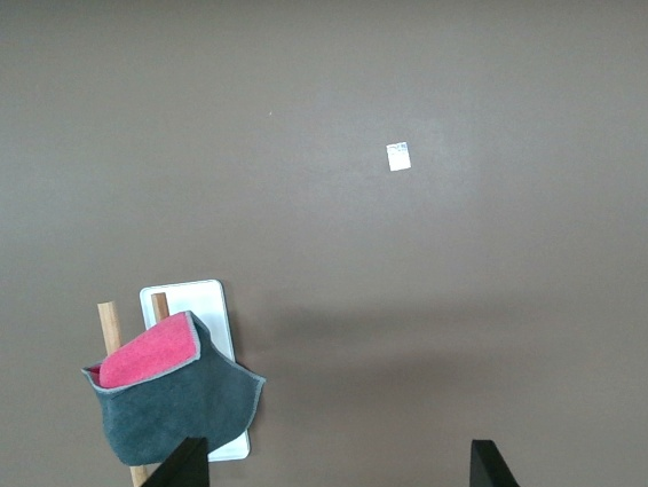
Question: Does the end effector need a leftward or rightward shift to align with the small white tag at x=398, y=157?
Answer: right

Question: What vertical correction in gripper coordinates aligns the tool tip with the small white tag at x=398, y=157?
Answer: up: 17.5 cm

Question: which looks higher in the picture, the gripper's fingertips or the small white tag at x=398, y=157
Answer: the small white tag at x=398, y=157

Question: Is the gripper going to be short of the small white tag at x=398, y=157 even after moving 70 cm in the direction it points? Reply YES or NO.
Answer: NO

